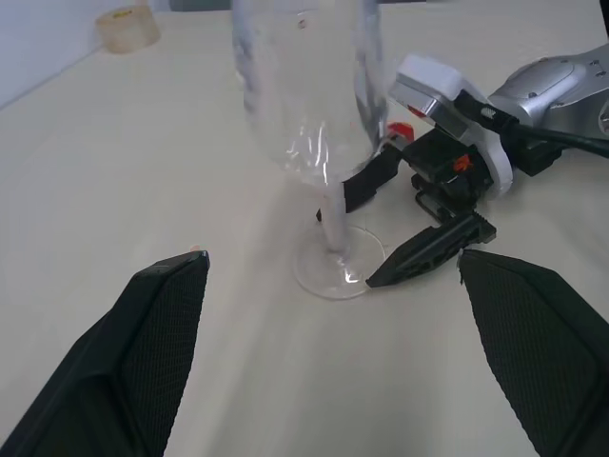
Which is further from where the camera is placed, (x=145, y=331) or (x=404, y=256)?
(x=404, y=256)

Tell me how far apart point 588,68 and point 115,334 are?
31.1cm

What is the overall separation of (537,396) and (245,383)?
0.182 m

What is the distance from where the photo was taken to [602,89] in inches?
9.06

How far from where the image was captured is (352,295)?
25.3cm

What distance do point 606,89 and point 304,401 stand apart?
26.4 centimetres

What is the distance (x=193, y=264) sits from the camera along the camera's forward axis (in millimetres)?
90

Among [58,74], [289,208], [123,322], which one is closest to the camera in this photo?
[123,322]

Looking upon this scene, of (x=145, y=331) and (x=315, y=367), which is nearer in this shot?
(x=145, y=331)

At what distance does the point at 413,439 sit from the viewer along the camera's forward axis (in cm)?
19.0

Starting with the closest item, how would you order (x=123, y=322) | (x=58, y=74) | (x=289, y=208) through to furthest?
(x=123, y=322) < (x=289, y=208) < (x=58, y=74)

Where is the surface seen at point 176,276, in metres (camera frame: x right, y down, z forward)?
(-0.027, 0.010, 0.080)

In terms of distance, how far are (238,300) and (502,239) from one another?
0.631 ft

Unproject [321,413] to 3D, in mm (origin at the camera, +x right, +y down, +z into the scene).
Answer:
(9, 101, 206)

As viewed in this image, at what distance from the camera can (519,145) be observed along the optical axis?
249 mm

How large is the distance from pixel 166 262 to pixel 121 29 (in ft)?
2.330

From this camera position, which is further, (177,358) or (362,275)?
(362,275)

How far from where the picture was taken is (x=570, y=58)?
25.6 centimetres

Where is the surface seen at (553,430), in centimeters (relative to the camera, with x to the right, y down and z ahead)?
(4.5, 3.6, 6.6)

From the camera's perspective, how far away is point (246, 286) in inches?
10.69

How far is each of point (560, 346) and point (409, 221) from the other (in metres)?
0.230

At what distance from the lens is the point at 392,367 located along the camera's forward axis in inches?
8.56

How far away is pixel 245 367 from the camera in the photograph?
230 mm
